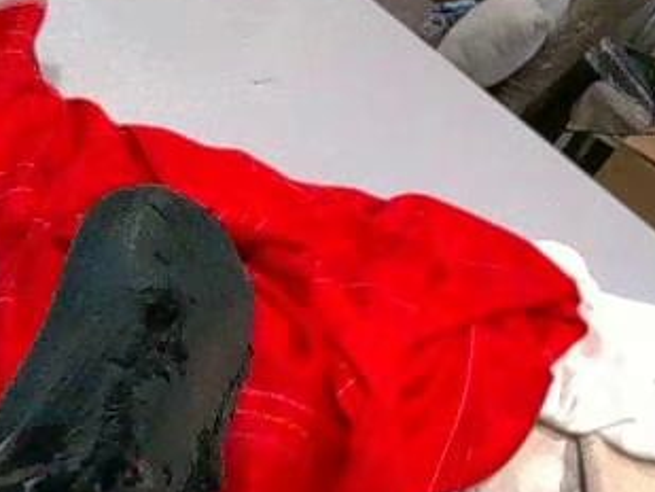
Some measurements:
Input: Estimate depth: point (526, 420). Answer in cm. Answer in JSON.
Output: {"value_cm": 36.8}
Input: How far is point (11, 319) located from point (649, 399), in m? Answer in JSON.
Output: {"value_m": 0.322}
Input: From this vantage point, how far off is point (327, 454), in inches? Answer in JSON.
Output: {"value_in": 10.9}
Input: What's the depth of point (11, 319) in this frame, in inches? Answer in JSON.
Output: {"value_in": 12.3}
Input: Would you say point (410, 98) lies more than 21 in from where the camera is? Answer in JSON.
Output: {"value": true}
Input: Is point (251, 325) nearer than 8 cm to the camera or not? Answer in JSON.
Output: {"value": false}
